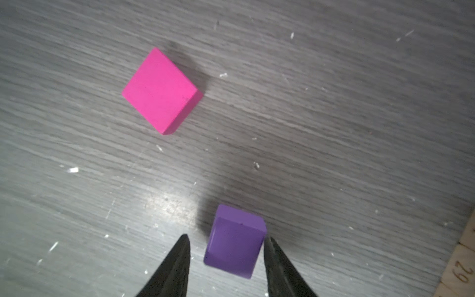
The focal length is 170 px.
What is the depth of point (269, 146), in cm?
9.9
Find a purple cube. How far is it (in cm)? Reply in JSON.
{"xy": [235, 244], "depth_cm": 9.0}
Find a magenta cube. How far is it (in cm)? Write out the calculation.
Position in the image: (160, 91)
Edge pixels: (140, 113), (182, 71)
Span in the image = sqrt((182 - 140)^2 + (113 - 71)^2) = 59 px
Real span: about 3.0 cm
Depth = focal length * real span / span in the image = 170 * 3.0 / 59 = 8.6 cm
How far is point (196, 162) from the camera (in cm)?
10.3
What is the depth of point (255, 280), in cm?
11.1
